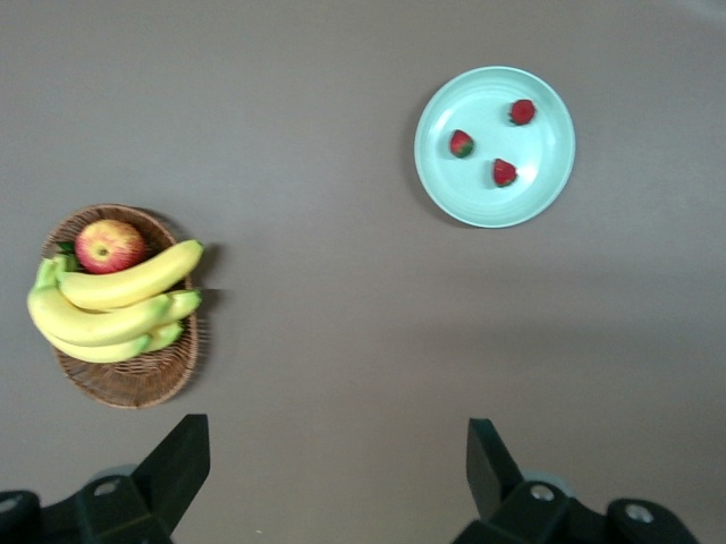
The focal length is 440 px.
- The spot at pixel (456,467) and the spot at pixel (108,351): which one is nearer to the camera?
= spot at pixel (108,351)
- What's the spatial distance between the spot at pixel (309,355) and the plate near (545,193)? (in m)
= 0.382
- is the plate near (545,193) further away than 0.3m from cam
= yes
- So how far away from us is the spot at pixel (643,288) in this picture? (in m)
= 0.591
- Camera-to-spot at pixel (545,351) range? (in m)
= 0.605
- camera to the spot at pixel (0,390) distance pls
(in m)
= 0.634
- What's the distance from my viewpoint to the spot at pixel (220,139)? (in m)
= 0.582
